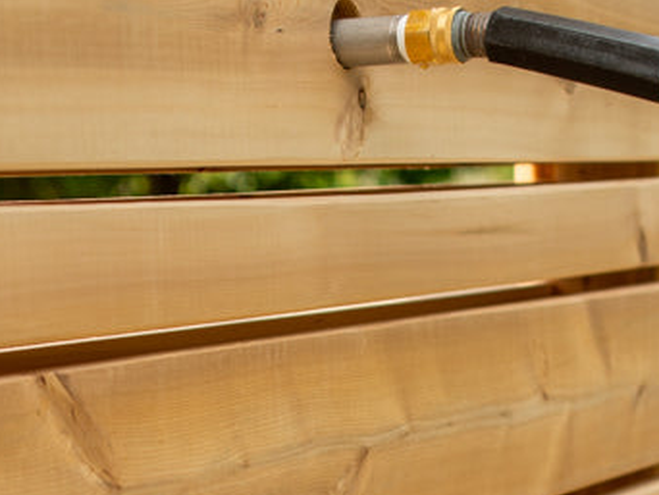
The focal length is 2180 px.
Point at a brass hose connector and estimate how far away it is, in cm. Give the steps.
Location: (407, 37)
Edges: (332, 39), (482, 33)
Apparent size = √((482 - 332)² + (39 - 33)²) = 150 px
Physical size ≈ 8.2 cm
Distance = focal length × physical size / apparent size = 2180 × 8.2 / 150 = 119.2 cm
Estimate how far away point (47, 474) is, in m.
1.05
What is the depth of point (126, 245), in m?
1.09
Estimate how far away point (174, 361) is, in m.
1.12
